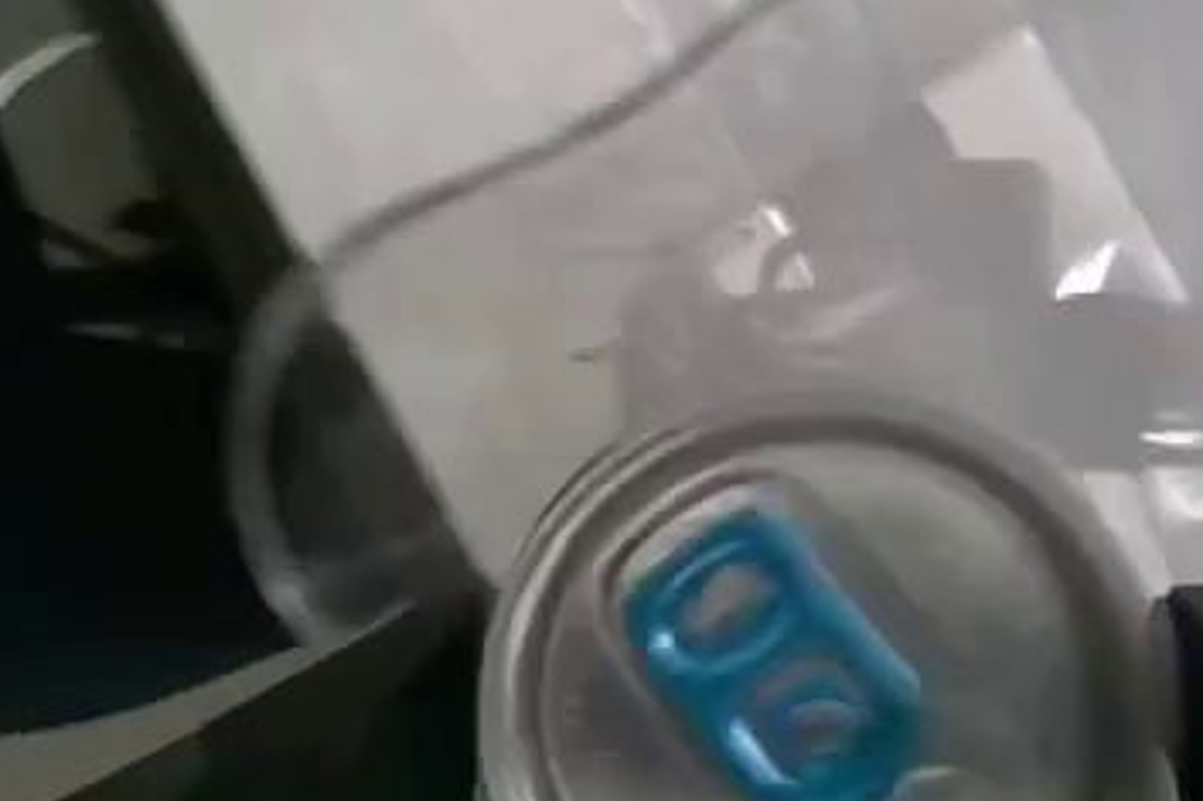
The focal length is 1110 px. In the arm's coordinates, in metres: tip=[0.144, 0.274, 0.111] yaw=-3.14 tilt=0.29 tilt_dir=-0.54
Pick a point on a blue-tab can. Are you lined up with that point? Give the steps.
Blue-tab can: at (826, 765)
Where the gripper would land: (825, 631)
Error right in the picture: about 0.003 m
Error up in the picture: about -0.006 m
Picture right, in the arm's axes = (cos(yaw), sin(yaw)) = (cos(-3.14), sin(-3.14)) = (-1.000, -0.002)
Picture up, in the arm's axes = (-sin(yaw), cos(yaw)) = (0.002, -1.000)
Move = error right * picture right + error up * picture up = 0.003 * (-1.000, -0.002) + (-0.006) * (0.002, -1.000) = (-0.003, 0.006) m
New position = tip + move = (0.144, 0.274) + (-0.003, 0.006) = (0.141, 0.280) m
Length of the move = sqrt((-0.003)^2 + 0.006^2) = 0.007 m
Lined up (within 0.02 m)? 0.007 < 0.02, so yes
